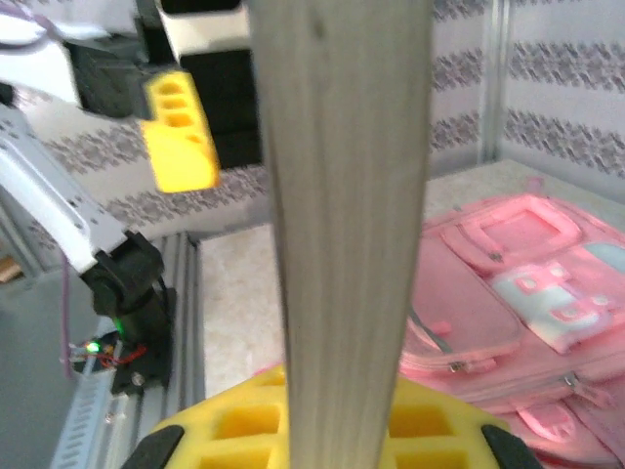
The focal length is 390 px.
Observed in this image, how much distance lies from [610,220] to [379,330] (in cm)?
72.4

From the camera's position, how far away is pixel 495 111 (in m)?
0.86

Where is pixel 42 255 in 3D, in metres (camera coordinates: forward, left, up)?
(0.754, 0.536, -0.033)

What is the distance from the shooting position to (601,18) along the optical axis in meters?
0.61

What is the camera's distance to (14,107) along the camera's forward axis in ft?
1.41

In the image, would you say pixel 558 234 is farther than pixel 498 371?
Yes

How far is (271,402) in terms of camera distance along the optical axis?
7.1 centimetres

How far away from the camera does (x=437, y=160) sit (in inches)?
35.74

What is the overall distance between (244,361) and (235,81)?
1.177 feet

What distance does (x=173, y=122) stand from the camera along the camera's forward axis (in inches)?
6.52

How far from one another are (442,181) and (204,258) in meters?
0.52

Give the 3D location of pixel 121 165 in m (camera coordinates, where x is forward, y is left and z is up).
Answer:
(0.729, 0.365, 0.139)

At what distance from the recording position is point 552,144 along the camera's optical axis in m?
0.76

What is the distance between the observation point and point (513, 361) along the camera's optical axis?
351 millimetres

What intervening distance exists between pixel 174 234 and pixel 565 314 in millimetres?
707

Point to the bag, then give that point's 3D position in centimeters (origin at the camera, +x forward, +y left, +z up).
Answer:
(508, 284), at (43.4, -22.2, -5.2)

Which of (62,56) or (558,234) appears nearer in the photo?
(62,56)

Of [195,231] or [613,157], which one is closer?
[613,157]
